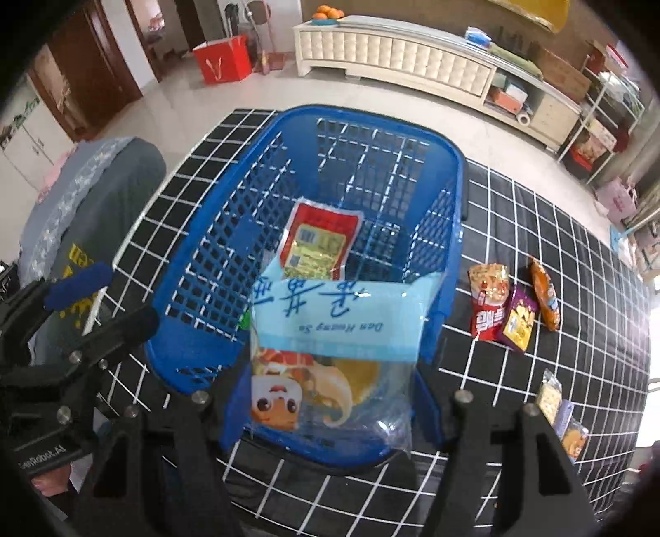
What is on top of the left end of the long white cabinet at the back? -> It is a pile of round orange fruit.
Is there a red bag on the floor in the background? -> Yes, there is a red bag on the floor.
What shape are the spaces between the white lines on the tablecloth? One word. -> Square
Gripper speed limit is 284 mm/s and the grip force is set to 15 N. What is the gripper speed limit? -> The gripper speed limit is 284 mm/s.
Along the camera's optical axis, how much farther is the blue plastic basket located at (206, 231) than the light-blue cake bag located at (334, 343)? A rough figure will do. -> 8 cm
